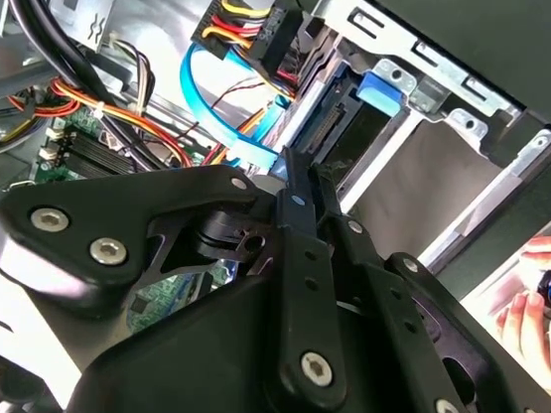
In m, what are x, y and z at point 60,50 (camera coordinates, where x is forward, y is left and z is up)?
(0.195, 0.109, 0.079)

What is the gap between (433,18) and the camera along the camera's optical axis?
122 mm

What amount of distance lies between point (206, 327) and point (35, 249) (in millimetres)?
32

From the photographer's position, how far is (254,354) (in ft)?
0.230

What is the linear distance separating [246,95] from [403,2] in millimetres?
200

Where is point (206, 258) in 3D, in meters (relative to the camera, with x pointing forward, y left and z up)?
(0.114, 0.020, -0.015)

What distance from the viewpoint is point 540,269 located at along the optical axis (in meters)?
0.354

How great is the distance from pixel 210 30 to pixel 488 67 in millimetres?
100

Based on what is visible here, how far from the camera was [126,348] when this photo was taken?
2.41 inches

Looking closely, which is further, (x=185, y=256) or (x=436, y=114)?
(x=436, y=114)

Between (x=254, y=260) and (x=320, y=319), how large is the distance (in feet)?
0.136

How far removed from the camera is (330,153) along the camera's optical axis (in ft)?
0.549

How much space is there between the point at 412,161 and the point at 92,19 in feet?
0.736

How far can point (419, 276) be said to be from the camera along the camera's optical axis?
11.2 centimetres

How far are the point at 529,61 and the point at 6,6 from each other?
23.2 centimetres

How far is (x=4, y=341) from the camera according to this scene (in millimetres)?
78

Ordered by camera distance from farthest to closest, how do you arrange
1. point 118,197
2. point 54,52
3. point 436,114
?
point 54,52 → point 436,114 → point 118,197

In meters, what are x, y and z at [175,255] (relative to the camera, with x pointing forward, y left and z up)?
(0.109, 0.028, -0.014)

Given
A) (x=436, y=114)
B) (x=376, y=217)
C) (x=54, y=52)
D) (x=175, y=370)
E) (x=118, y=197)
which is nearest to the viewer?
(x=175, y=370)

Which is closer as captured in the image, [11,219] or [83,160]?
[11,219]

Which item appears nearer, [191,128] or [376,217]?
[376,217]

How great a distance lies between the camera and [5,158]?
0.332 m

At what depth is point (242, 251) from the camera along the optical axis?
0.114 m
